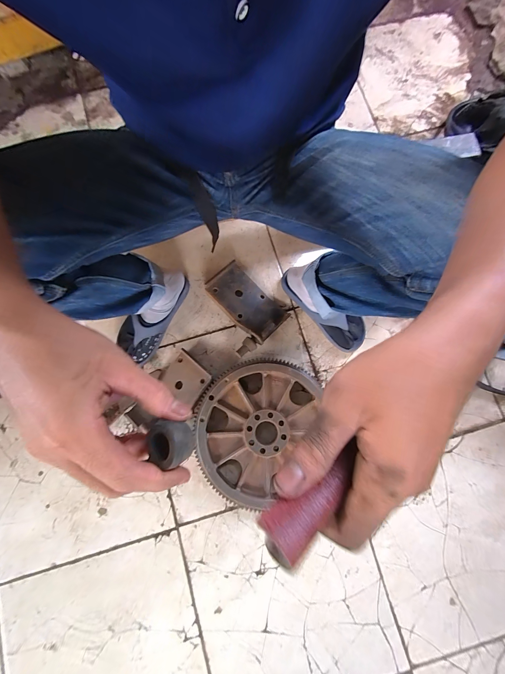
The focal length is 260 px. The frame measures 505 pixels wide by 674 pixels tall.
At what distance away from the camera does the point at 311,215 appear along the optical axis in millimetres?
355

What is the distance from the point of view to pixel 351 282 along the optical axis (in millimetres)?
396

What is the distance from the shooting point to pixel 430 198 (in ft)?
0.79

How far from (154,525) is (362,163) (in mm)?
765

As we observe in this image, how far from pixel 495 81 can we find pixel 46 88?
1.34 metres

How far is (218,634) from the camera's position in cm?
54.3

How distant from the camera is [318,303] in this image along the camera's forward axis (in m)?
0.50

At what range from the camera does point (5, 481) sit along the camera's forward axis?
59.5 centimetres

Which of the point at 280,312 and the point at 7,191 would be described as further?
the point at 280,312

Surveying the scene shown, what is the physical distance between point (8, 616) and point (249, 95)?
999 mm

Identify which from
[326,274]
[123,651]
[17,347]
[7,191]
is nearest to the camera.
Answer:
[17,347]

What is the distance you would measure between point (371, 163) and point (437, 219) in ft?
0.34

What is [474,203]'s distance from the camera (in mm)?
192

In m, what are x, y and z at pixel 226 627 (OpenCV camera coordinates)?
(-0.053, 0.608, 0.546)

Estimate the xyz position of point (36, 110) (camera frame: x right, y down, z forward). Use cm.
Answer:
(-62.1, -65.3, 74.8)

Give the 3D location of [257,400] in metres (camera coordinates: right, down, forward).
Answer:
(0.012, 0.146, 0.599)

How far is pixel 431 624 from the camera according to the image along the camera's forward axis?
549 mm

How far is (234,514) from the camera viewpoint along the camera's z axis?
0.59 m

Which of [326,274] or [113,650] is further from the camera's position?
[113,650]

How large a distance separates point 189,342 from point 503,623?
3.023 feet

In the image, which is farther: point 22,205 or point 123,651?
point 123,651

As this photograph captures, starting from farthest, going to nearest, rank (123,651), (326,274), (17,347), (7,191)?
1. (123,651)
2. (326,274)
3. (7,191)
4. (17,347)

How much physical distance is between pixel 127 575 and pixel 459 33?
1.74 m
